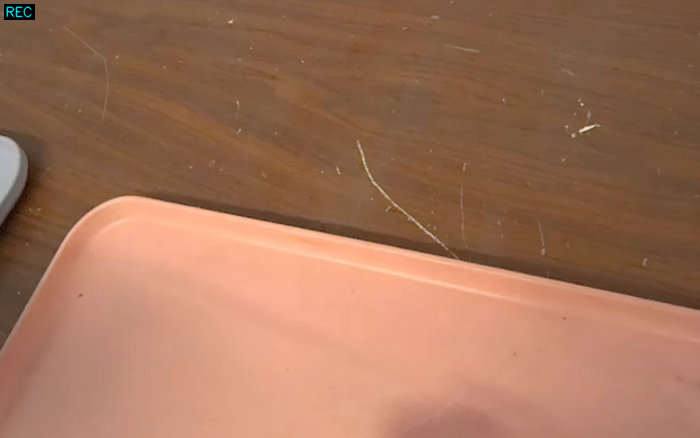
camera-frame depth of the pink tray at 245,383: 27.3 centimetres
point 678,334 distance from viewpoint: 23.1 centimetres
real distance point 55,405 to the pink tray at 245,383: 10.9 centimetres
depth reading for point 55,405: 29.5 centimetres
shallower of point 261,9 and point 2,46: point 261,9
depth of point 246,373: 27.6 centimetres
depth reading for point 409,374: 25.3 centimetres
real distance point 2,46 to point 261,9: 25.0 centimetres
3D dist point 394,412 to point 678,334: 13.0 centimetres
